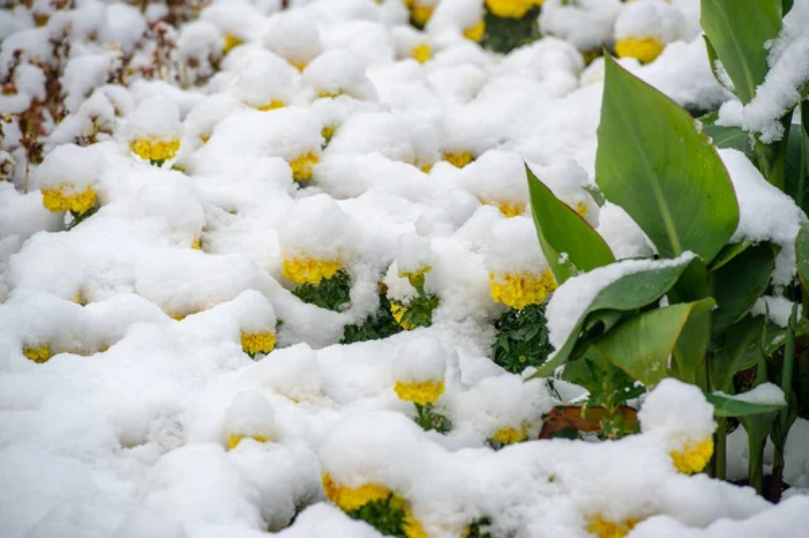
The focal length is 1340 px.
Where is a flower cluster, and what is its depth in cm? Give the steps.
Position in the image: (522, 287)
Endpoints: (491, 290), (556, 285)
Size in the image = sqrt((556 - 491)^2 + (290 - 285)^2) = 65 px
Physical size ≈ 6.7 cm
Depth = focal length * physical size / size in the image = 1340 * 6.7 / 65 = 138.1 cm
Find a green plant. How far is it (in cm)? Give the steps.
Position in the image: (689, 283)
Endpoints: (608, 57), (758, 490)
Size in the image = sqrt((758 - 608)^2 + (490 - 57)^2) = 458 px
Physical size ≈ 42.9 cm
Depth = focal length * physical size / size in the image = 1340 * 42.9 / 458 = 125.5 cm
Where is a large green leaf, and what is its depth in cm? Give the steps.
Position in the image: (661, 167)
Endpoints: (607, 57), (715, 254)
Size in the image = sqrt((715 - 607)^2 + (254 - 57)^2) = 225 px
Physical size ≈ 21.0 cm
Depth = focal length * physical size / size in the image = 1340 * 21.0 / 225 = 125.1 cm
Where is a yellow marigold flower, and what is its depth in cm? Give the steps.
Position in the image: (353, 494)
Endpoints: (324, 490), (387, 496)
Size in the image = sqrt((387 - 324)^2 + (496 - 490)^2) = 63 px
Physical size ≈ 5.6 cm
Depth = focal length * physical size / size in the image = 1340 * 5.6 / 63 = 119.1 cm
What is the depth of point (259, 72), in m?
1.85
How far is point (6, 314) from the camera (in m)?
1.40
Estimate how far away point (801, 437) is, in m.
1.37
